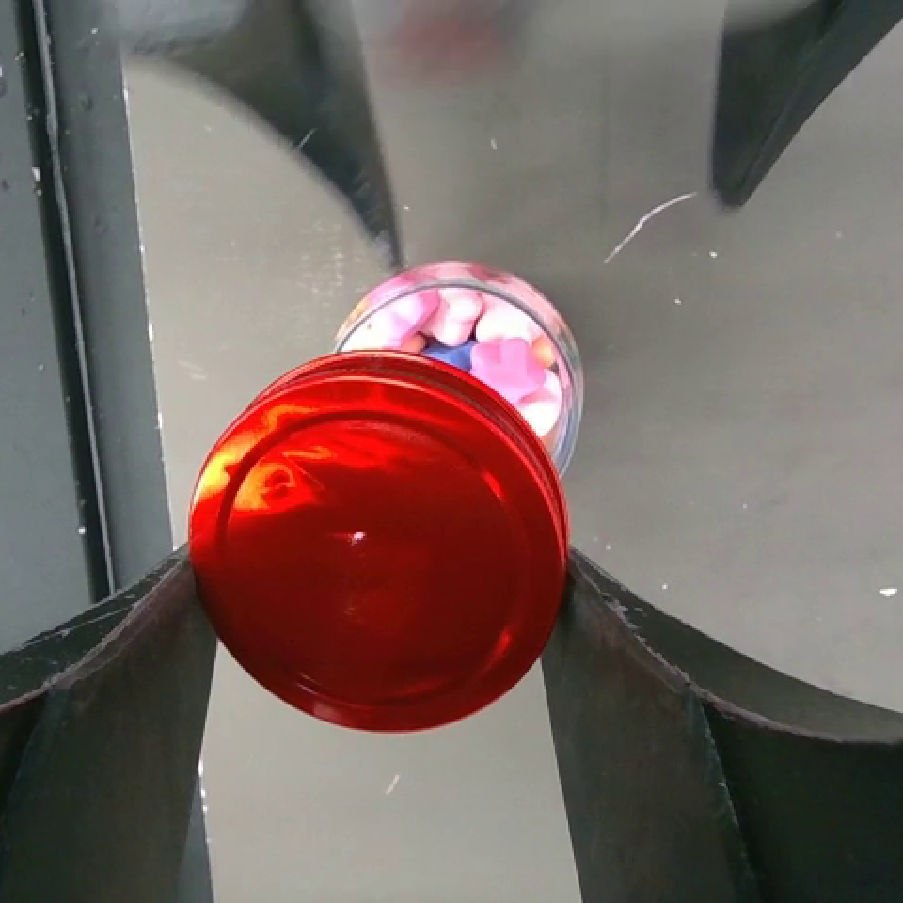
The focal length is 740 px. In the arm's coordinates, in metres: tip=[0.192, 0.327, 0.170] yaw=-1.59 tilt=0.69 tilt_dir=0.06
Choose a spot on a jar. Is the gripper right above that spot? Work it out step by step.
Jar: pixel (523, 367)
Going straight down, the gripper lands at: (382, 557)
Offset right in the picture ≈ 0.036 m
Offset up in the picture ≈ 0.034 m
Picture right, in the arm's axes = (cos(yaw), sin(yaw)) = (cos(-1.59), sin(-1.59)) = (-0.019, -1.000)
Picture up, in the arm's axes = (-sin(yaw), cos(yaw)) = (1.000, -0.019)
Move = offset right · picture right + offset up · picture up = 0.036 · (-0.019, -1.000) + 0.034 · (1.000, -0.019) = (0.033, -0.037) m
Target = tip + move = (0.192, 0.327) + (0.033, -0.037) = (0.225, 0.290) m
Length of the move = √(0.033² + (-0.037)²) = 0.050 m
Lined up (within 0.02 m)? 0.050 ≥ 0.02, so no
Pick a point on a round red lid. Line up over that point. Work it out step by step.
Round red lid: pixel (379, 542)
Going straight down, the gripper lands at: (382, 557)
Offset right in the picture ≈ 0.002 m
Offset up in the picture ≈ 0.012 m
Picture right, in the arm's axes = (cos(yaw), sin(yaw)) = (cos(-1.59), sin(-1.59)) = (-0.019, -1.000)
Picture up, in the arm's axes = (-sin(yaw), cos(yaw)) = (1.000, -0.019)
Move = offset right · picture right + offset up · picture up = 0.002 · (-0.019, -1.000) + 0.012 · (1.000, -0.019) = (0.012, -0.002) m
Target = tip + move = (0.192, 0.327) + (0.012, -0.002) = (0.204, 0.325) m
Length of the move = √(0.012² + (-0.002)²) = 0.012 m
Already lined up (within 0.02 m)? 0.012 < 0.02, so yes
